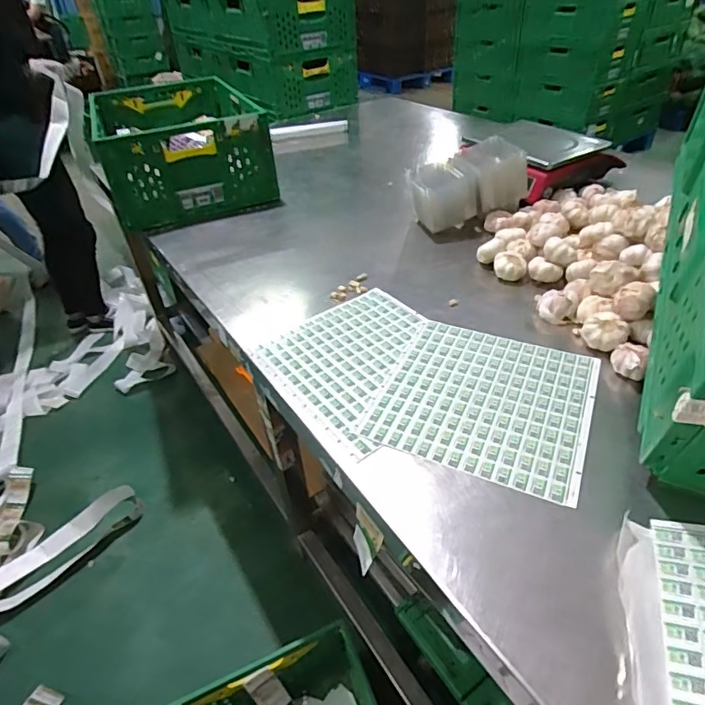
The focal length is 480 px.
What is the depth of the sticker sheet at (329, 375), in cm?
75.5
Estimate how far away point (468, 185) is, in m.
1.021
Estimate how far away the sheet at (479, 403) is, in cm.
67.8
